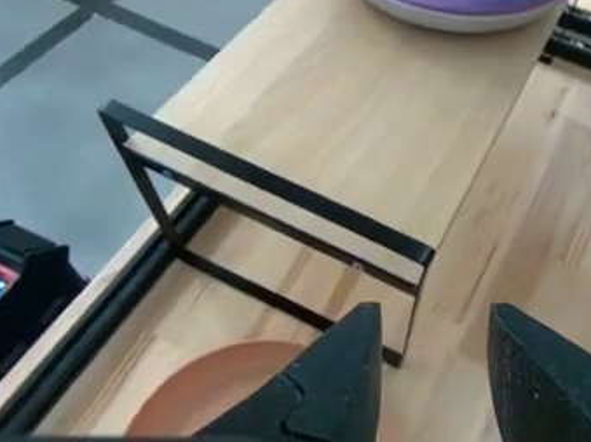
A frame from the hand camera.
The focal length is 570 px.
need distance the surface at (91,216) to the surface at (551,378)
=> 1.6 m.
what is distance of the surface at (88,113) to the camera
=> 1.8 m.
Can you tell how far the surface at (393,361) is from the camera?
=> 0.4 m.
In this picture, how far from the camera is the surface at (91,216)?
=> 1.6 m.
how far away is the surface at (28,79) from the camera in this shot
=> 1.9 m.
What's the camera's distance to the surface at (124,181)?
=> 1.6 m.
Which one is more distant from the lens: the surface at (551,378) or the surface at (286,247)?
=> The surface at (286,247).
